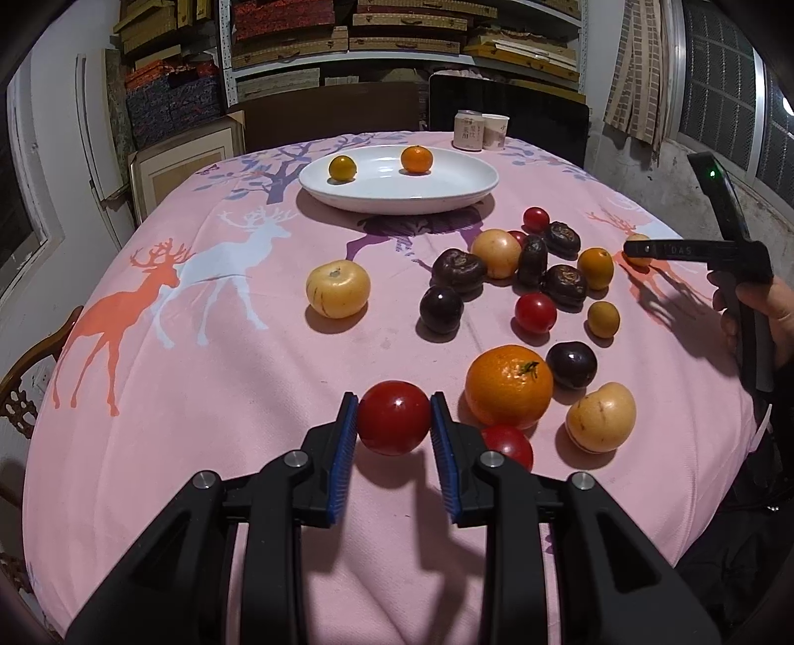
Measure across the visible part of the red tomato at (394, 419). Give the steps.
True size ≈ 3.0 cm
Edge pixels: (394, 380), (394, 456)
Size in the image = 456 − 380 = 76 px
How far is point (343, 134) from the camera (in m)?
1.215
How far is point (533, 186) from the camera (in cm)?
42.1
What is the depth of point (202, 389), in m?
0.161
